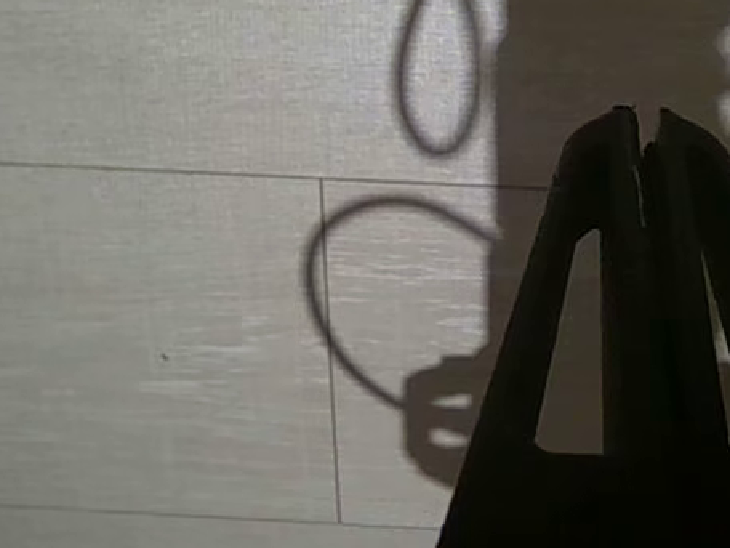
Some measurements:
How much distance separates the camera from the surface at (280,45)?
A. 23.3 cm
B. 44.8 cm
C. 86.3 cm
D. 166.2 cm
B
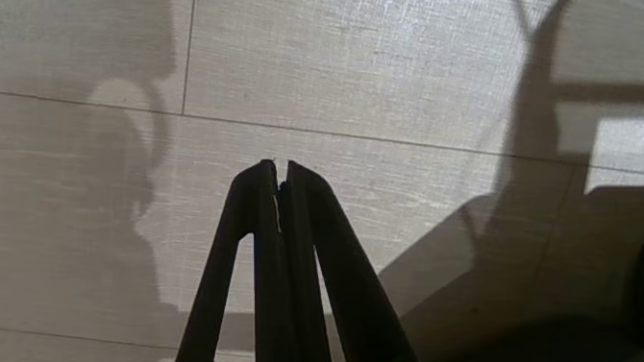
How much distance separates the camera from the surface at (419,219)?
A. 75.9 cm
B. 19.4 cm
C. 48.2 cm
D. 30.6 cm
C
